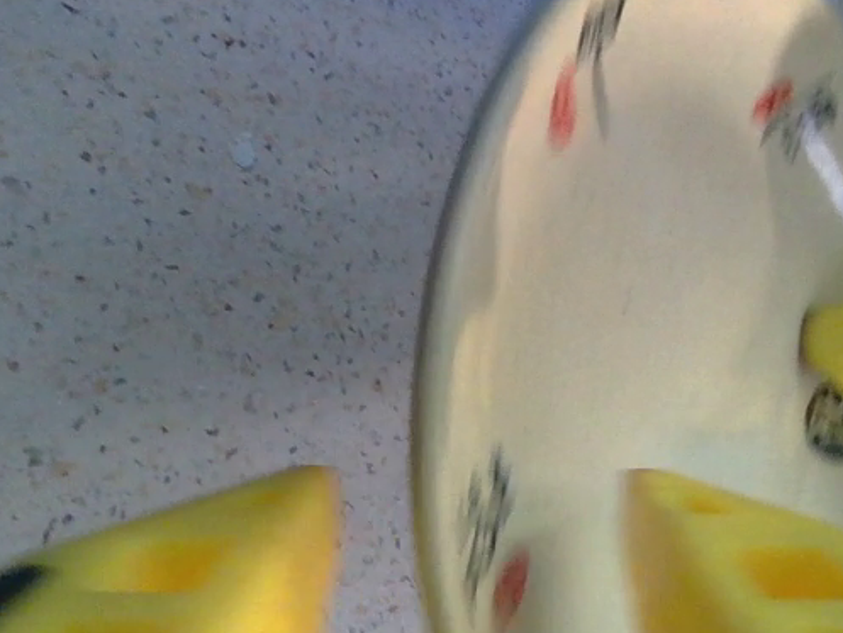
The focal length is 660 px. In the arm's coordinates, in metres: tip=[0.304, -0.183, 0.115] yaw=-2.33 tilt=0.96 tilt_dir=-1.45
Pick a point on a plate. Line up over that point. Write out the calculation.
Plate: pixel (672, 248)
Going straight down, the gripper lands at: (477, 504)
Offset right in the image ≈ 0.044 m
Offset up in the image ≈ 0.043 m
Image right, in the arm's axes = (cos(yaw), sin(yaw)) = (cos(-2.33), sin(-2.33)) = (-0.688, -0.725)
Image up, in the arm's axes = (-sin(yaw), cos(yaw)) = (0.725, -0.688)
Move = offset right × image right + offset up × image up = 0.044 × (-0.688, -0.725) + 0.043 × (0.725, -0.688) = (0.001, -0.061) m
Goal = tip + move = (0.304, -0.183) + (0.001, -0.061) = (0.305, -0.244) m
Length of the move = √(0.001² + (-0.061)²) = 0.061 m
Lined up to begin with (within 0.02 m)? 0.061 ≥ 0.02, so no
